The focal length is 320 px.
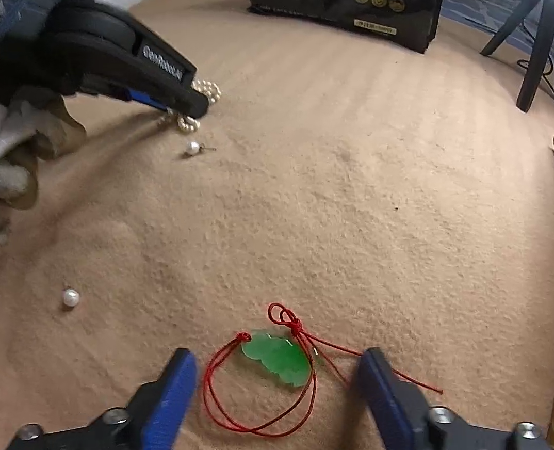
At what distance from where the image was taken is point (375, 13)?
273 mm

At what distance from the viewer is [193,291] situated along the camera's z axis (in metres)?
0.135

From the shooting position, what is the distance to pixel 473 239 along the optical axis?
0.472 feet

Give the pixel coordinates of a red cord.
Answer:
[233,408]

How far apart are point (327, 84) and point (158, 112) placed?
5.04 inches

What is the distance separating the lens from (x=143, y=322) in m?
0.128

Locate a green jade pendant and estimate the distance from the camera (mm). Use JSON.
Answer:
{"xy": [277, 356], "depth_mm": 115}

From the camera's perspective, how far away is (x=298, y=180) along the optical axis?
0.167 metres

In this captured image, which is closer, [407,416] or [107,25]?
[407,416]

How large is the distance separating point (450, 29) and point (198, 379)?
511 millimetres

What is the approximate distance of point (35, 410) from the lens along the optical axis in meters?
0.102

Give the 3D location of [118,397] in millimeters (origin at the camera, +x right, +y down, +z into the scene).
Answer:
(-69, 71, 109)

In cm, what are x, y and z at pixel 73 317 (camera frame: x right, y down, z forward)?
(-10.2, 4.2, 13.0)

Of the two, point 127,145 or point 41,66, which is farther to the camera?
point 127,145

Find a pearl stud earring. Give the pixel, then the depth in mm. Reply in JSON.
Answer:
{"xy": [195, 148], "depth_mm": 182}

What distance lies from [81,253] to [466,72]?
36.7 centimetres

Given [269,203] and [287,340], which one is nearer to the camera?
[287,340]

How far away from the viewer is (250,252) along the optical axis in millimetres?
144

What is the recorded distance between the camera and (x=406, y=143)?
0.608 feet

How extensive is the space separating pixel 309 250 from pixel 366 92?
14.7 centimetres
